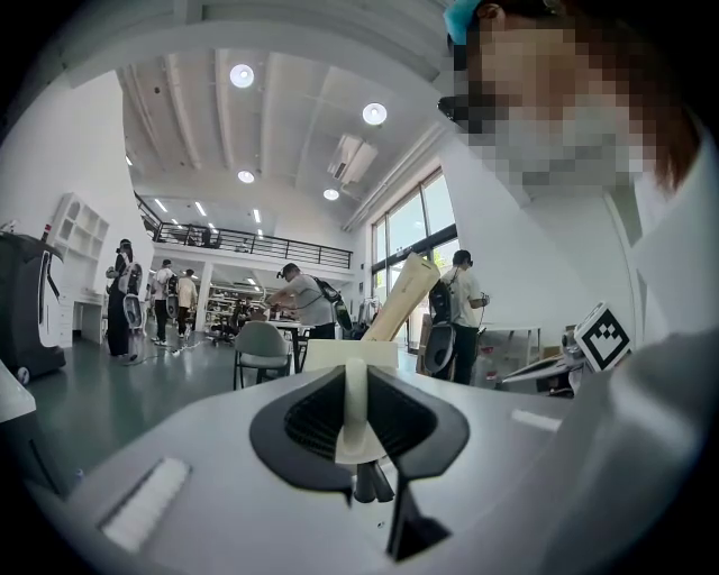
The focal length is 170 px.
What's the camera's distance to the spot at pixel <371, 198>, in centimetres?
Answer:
539.7 centimetres
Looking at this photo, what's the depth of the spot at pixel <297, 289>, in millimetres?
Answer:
1824 millimetres
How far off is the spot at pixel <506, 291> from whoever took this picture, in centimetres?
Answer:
198.0 centimetres
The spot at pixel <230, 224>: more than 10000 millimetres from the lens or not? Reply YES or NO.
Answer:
NO
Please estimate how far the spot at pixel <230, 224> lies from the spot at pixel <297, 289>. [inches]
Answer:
274.6 inches
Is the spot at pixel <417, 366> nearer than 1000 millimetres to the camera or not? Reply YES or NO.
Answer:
NO
